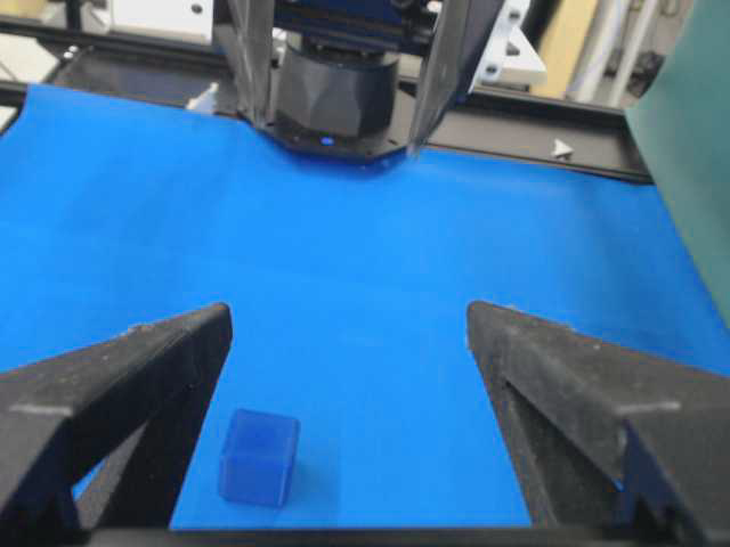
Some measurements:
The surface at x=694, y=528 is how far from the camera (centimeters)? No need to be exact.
8

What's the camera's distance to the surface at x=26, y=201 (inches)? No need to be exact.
24

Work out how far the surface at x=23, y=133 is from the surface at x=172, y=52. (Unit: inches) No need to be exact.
10

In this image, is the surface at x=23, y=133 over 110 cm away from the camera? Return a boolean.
False

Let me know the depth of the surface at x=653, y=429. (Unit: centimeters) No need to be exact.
8

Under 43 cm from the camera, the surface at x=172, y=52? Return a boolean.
False

